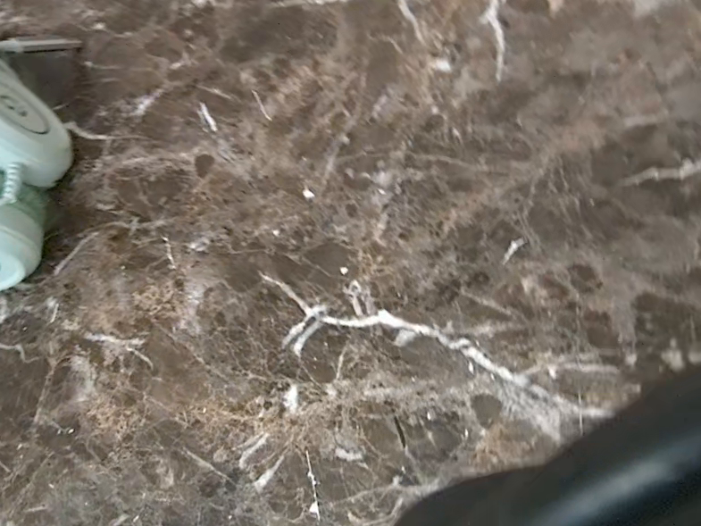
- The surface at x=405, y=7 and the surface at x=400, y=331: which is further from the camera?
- the surface at x=405, y=7
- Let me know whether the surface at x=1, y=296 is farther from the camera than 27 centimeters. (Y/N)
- Y
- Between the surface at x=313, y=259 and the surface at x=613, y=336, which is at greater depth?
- the surface at x=313, y=259
